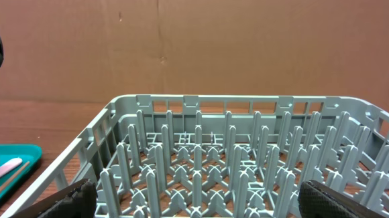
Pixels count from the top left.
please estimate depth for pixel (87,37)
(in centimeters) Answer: 57.9
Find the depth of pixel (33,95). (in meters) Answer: 0.669
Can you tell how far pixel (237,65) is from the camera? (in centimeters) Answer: 58.1
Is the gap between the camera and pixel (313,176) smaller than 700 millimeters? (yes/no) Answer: yes
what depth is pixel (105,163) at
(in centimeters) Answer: 35.9
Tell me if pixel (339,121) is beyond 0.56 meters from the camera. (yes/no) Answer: no
